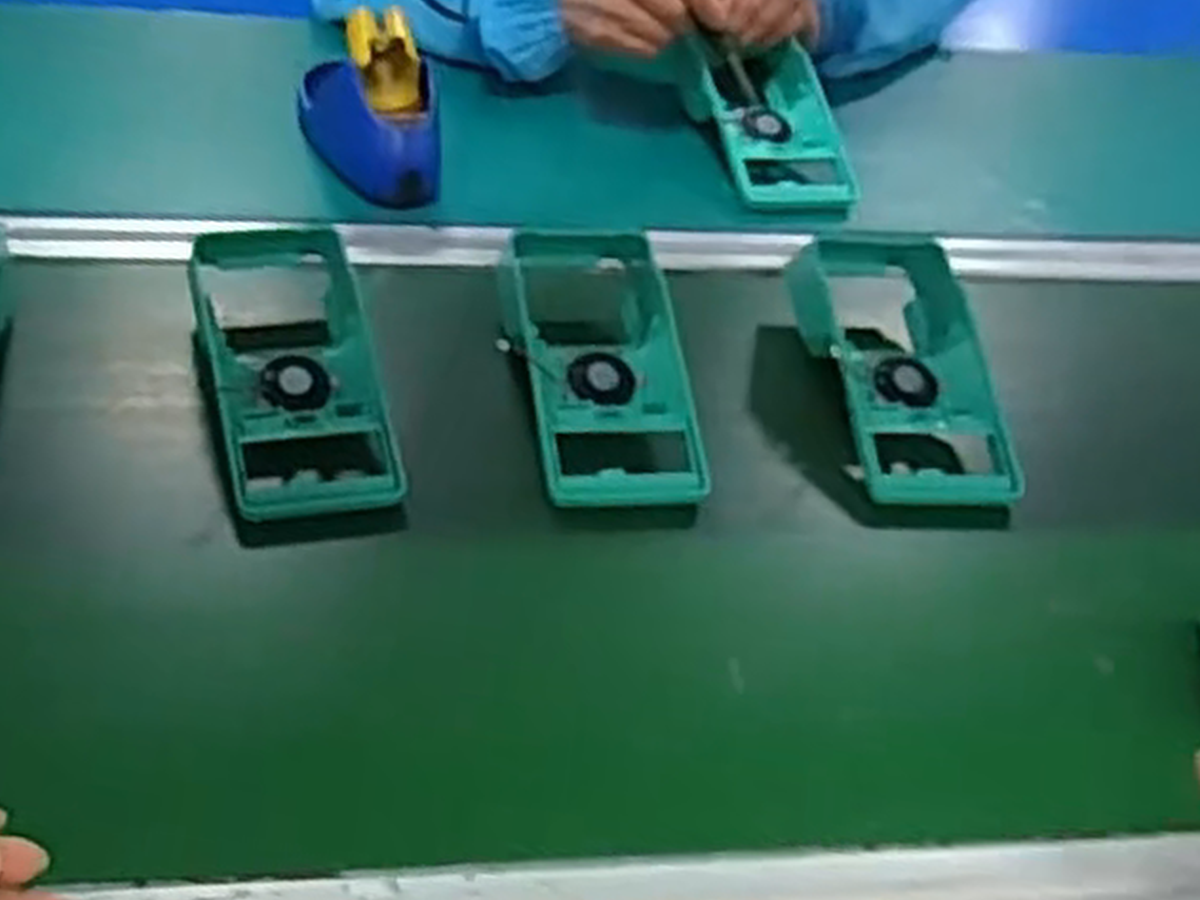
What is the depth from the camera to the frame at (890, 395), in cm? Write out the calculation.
Edge pixels: (853, 232), (951, 512)
Real span across the line of sight: about 16.1 cm
Span in the image = sqrt((951 - 853)^2 + (512 - 232)^2) = 297 px
Focal length: about 1320 px
Depth = focal length * real span / span in the image = 1320 * 16.1 / 297 = 71.6 cm
